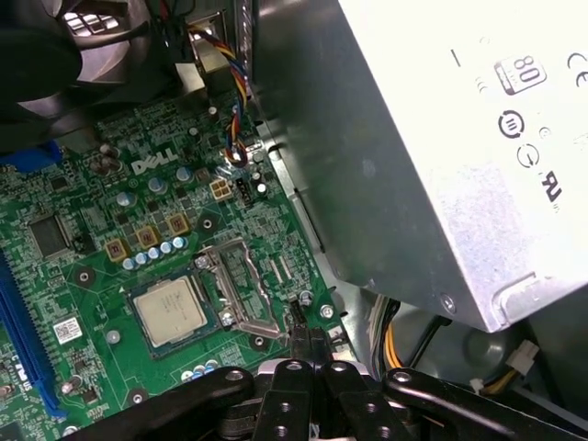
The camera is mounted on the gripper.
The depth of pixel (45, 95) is 5 inches.
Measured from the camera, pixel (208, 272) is 8 inches away.
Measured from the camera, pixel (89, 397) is 8 inches away.
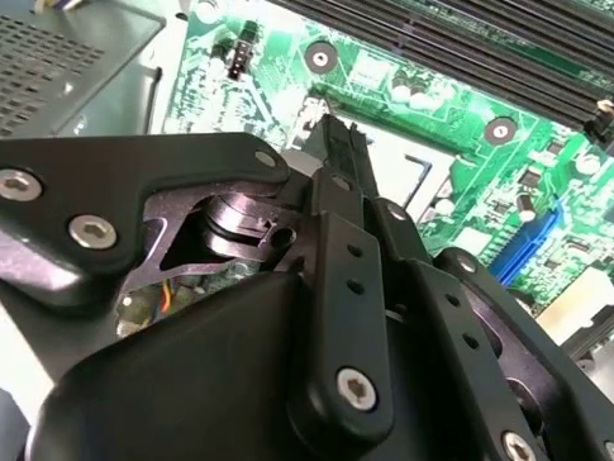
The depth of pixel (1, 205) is 3 inches.
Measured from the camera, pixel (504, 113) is 8 inches away.
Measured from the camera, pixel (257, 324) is 3 inches away.
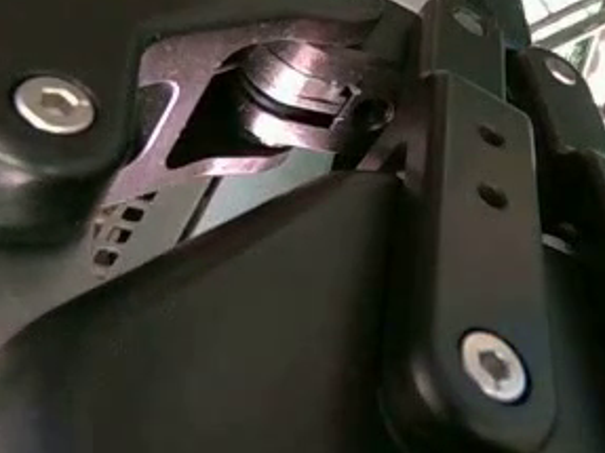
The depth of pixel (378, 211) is 3 inches.
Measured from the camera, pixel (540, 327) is 3 inches away.
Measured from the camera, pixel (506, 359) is 3 inches away.
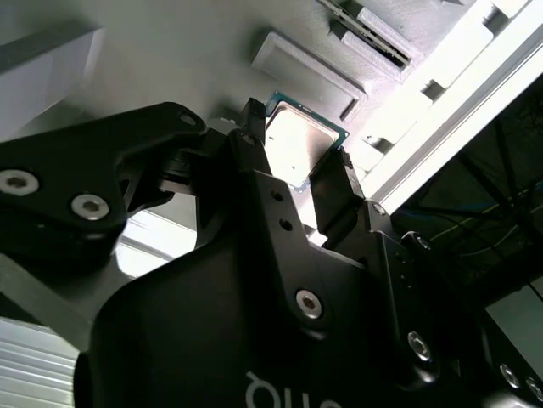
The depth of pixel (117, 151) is 3 inches.
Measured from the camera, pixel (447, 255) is 56 inches away.
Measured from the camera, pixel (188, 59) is 7 inches away.
